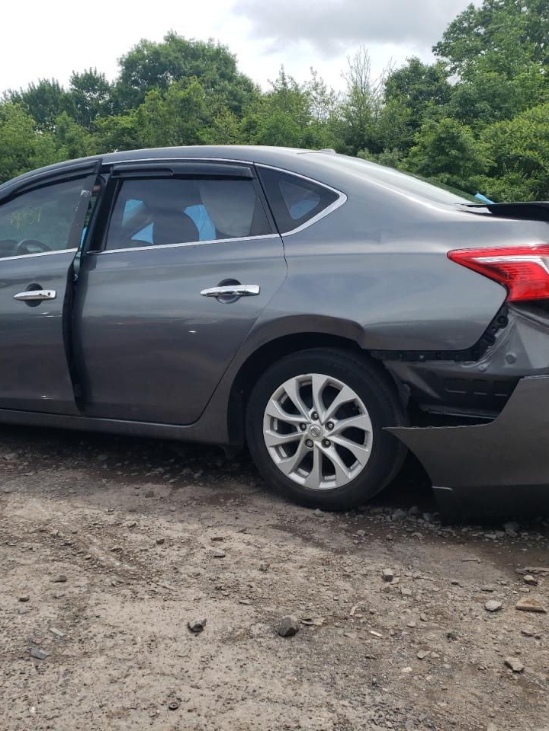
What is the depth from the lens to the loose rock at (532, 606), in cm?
281.4
